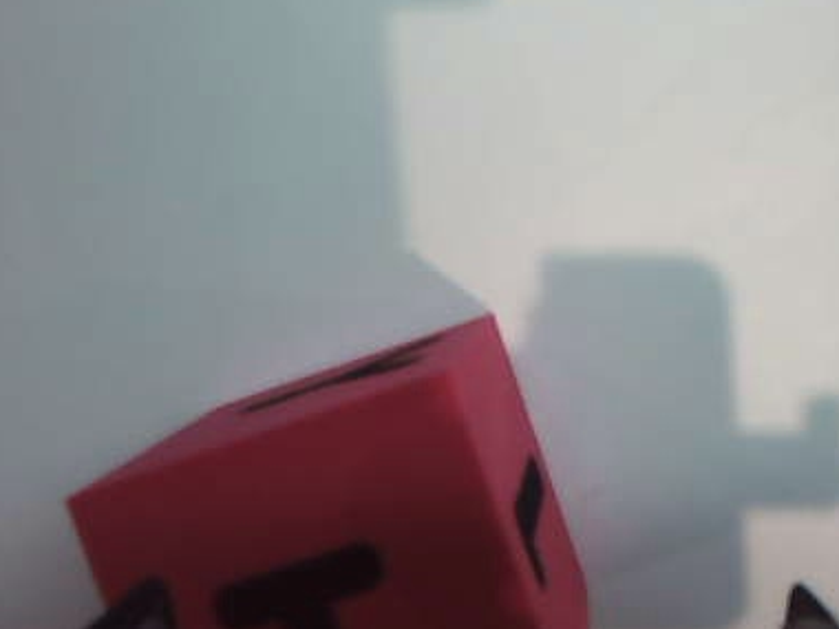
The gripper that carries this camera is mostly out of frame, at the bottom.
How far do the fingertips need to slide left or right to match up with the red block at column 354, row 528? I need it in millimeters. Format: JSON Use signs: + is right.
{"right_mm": -16}
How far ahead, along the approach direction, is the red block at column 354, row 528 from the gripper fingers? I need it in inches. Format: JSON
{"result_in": 0.8}
